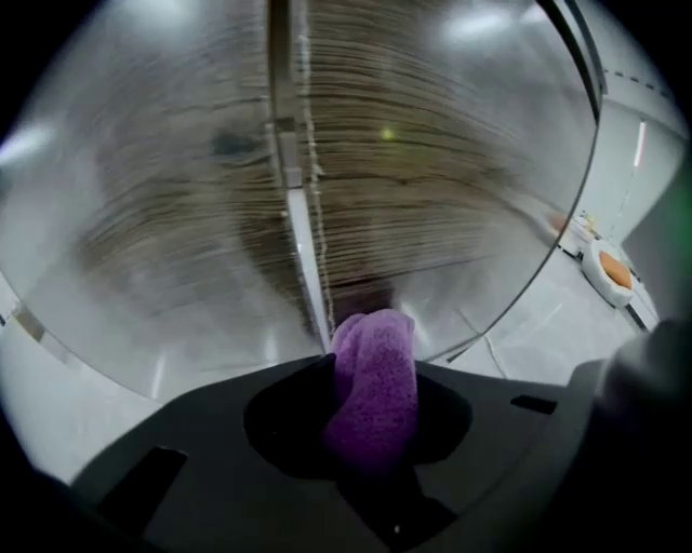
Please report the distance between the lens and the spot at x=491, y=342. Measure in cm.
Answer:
approximately 49.8 centimetres
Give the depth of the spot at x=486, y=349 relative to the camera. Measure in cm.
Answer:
approximately 48.2 centimetres
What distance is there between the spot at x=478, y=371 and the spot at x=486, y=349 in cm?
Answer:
approximately 10.0 centimetres
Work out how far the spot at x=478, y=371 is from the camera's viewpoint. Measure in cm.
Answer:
approximately 43.3 centimetres
